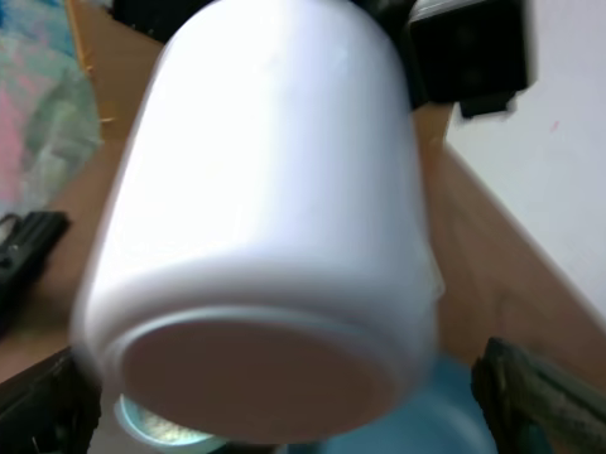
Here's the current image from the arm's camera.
Q1. Need depth of the surface at (596,296) from the camera.
A1. 53.0 cm

Q2. How far back from the lens is the surface at (439,209)?
A2. 74.0 cm

Q3. In the actual world, the surface at (364,100) is how far from the surface at (596,296)?
A3. 58.0 cm

Q4. Please tell me the depth of the surface at (364,100) as seen from the camera.
A4. 8.6 cm

Q5. What's the distance from my viewpoint to the surface at (139,28)?
A5. 22.2 cm

Q6. Please tell me the depth of the surface at (559,337) as seen from the camera.
A6. 50.2 cm

Q7. Depth estimate for the surface at (89,372), please.
A7. 8.4 cm

